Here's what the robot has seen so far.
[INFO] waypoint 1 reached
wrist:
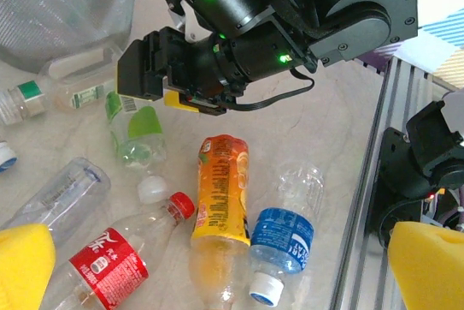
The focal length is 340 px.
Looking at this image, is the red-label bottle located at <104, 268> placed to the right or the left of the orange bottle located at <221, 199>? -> left
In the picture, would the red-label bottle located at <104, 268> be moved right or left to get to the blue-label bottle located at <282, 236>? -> right
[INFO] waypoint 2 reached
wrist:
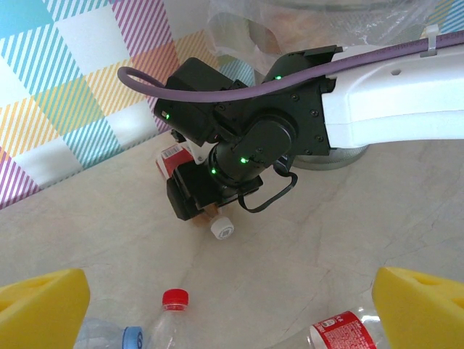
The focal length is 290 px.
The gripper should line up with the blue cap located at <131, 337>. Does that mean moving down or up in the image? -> down
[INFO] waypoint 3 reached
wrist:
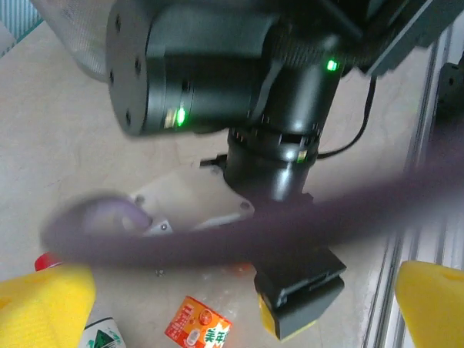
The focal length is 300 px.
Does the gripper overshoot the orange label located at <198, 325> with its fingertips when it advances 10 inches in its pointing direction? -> yes
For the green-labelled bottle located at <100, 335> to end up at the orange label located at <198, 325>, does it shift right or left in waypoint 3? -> right
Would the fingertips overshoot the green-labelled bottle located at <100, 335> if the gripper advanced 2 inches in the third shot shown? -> no
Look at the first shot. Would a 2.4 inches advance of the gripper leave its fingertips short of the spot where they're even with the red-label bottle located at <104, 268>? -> yes
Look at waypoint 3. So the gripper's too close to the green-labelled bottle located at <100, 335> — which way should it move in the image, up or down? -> up
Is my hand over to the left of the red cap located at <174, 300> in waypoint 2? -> no
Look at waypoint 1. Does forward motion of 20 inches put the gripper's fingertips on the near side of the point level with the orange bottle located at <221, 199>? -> no
